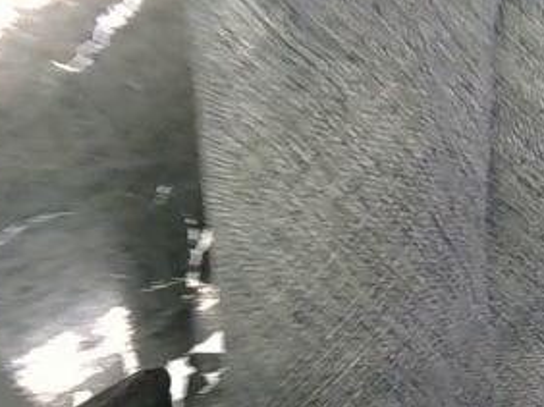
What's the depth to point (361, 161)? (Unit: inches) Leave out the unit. 6.1
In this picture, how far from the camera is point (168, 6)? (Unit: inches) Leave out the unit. 6.3
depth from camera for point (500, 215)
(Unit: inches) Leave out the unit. 6.4
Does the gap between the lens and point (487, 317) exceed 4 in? Yes.
